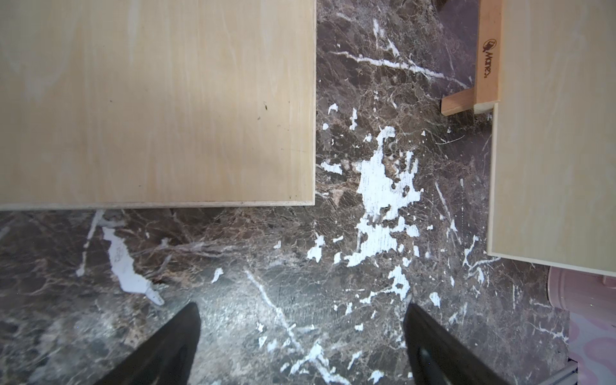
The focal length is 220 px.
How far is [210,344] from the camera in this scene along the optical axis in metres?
0.149

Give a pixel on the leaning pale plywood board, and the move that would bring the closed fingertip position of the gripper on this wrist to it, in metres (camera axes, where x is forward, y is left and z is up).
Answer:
[553, 167], offset (0.095, -0.223, 0.071)

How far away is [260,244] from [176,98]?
0.107 meters

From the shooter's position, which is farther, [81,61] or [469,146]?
[469,146]

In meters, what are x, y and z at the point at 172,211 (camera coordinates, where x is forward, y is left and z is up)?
(0.139, 0.083, -0.012)

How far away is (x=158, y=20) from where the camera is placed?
12.8 centimetres

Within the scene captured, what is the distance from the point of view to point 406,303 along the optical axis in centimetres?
23.9

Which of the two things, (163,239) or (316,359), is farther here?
(316,359)

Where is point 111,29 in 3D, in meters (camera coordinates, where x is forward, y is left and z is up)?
(0.119, 0.105, 0.084)

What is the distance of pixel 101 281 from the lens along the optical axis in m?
0.123

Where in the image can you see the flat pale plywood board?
(157, 99)

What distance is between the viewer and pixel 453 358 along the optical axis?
0.067m

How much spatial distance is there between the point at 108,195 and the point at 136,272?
0.151ft

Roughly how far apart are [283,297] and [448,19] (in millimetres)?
367

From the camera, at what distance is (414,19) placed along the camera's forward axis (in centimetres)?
24.7

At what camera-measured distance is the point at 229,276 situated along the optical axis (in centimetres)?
15.5

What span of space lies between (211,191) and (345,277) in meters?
0.138

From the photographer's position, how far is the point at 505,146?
21.0 centimetres

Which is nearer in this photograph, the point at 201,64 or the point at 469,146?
the point at 201,64
